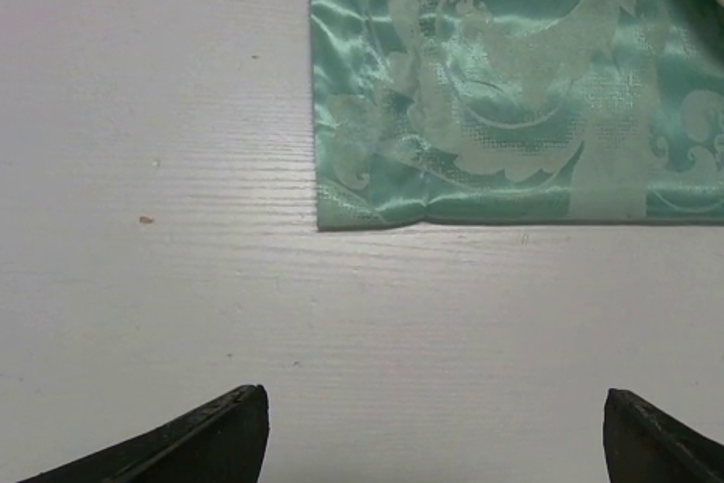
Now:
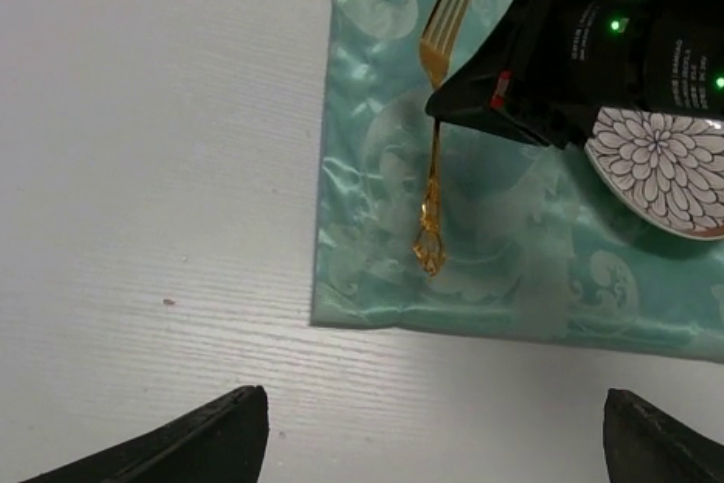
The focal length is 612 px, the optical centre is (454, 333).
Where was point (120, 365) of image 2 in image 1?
[104, 302]
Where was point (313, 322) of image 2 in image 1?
[319, 227]
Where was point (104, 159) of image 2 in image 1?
[37, 41]
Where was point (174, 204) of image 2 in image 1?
[133, 92]
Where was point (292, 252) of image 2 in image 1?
[286, 139]
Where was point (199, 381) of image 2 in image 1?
[195, 311]
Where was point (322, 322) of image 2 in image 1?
[330, 227]
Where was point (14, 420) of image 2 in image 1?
[5, 372]
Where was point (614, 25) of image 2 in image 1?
out of view
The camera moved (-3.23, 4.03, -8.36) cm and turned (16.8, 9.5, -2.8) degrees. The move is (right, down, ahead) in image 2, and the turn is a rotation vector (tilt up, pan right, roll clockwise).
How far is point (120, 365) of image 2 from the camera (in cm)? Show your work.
Match in image 1: (104, 302)
Lens distortion: small
Corrected for the turn = (104, 302) rotated by (-16.8, -9.5, 2.8) degrees = (-61, 469)
Shift in x = -61 - 120 = -181 px
Pixels from centre = -61 - 454 = -515 px
Depth = (focal length * move right - pixels from centre * move ahead) / shift = (612 * (-3.23) - (-515) * (-8.36)) / (-181) = (-1976.76 - 4305.4) / (-181) = -6282.16 / (-181) = 34.7 cm
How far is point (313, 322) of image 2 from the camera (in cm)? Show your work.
Match in image 1: (319, 227)
Lens distortion: small
Corrected for the turn = (319, 227) rotated by (-16.8, -9.5, 2.8) degrees = (210, 398)
Shift in x = 210 - 313 = -103 px
Pixels from centre = 210 - 454 = -244 px
Depth = (focal length * move right - pixels from centre * move ahead) / shift = (612 * (-3.23) - (-244) * (-8.36)) / (-103) = (-1976.76 - 2039.84) / (-103) = -4016.6 / (-103) = 39.0 cm
